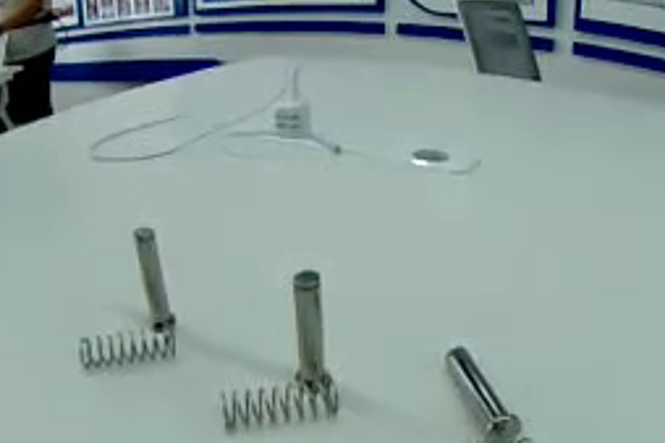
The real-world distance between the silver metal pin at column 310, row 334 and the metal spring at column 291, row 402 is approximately 1.3 in.
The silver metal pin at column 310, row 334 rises 2.2 in from the table.
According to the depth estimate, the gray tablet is 53.0 in from the camera.
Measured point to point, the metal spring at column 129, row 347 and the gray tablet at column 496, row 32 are 53.6 in apart.
